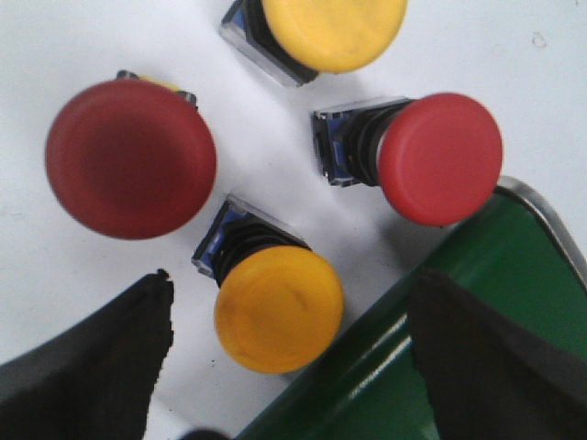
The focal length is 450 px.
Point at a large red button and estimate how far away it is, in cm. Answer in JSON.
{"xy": [131, 159], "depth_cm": 10.5}
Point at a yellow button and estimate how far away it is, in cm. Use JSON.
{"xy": [277, 309], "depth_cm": 12.8}
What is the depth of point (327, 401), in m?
0.14
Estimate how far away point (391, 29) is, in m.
0.12
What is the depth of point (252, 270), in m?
0.12
